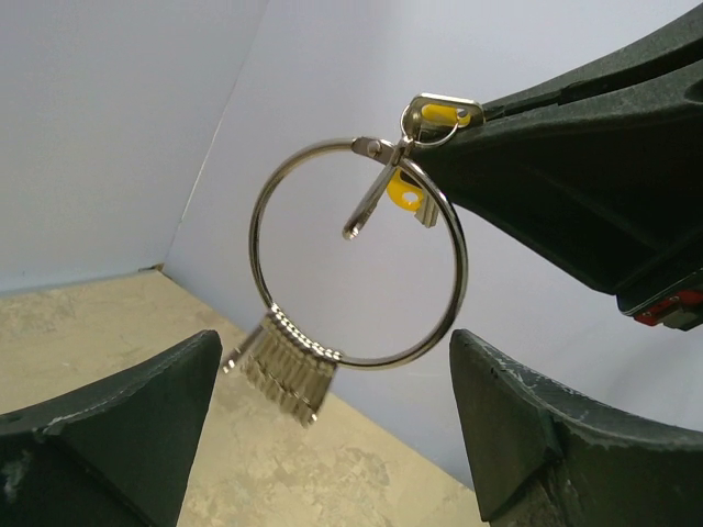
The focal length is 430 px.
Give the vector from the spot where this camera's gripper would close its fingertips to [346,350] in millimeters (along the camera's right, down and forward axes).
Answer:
(-10, 119, 588)

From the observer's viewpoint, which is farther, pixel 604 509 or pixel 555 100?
pixel 555 100

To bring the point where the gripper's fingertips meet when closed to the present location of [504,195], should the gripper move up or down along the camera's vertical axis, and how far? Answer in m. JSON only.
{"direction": "up", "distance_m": 0.048}

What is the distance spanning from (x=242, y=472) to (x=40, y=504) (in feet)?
1.542

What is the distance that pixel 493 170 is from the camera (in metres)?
0.130

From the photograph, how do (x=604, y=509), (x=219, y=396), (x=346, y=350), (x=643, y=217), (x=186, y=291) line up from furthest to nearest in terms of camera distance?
(x=186, y=291), (x=346, y=350), (x=219, y=396), (x=643, y=217), (x=604, y=509)

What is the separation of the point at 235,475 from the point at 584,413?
47.9 centimetres

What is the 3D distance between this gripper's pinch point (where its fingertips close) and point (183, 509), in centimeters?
37.0

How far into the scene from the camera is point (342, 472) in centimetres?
55.6

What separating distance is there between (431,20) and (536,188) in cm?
62.0

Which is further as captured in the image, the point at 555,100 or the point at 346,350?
the point at 346,350

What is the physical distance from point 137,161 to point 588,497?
29.13 inches

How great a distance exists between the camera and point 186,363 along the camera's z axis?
117 mm

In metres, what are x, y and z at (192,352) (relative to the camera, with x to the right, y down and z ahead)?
(-0.047, 0.025, 0.123)

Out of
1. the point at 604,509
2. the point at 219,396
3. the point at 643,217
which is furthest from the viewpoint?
the point at 219,396

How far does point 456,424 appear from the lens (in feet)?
2.242

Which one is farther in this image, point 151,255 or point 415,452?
point 151,255

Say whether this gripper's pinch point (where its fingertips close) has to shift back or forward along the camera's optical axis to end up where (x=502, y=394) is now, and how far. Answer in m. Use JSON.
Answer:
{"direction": "back", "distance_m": 0.052}

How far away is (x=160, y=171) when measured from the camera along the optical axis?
719 millimetres

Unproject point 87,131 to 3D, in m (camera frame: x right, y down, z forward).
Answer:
(-0.362, -0.183, 0.567)

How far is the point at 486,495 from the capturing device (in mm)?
109

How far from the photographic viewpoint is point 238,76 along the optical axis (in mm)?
760

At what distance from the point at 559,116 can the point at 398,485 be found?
1.911 ft

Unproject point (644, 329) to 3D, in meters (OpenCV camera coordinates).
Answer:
(0.395, 0.086, 0.581)

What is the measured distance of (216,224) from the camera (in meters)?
0.805

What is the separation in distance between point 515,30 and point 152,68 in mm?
521

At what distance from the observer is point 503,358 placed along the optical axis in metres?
0.114
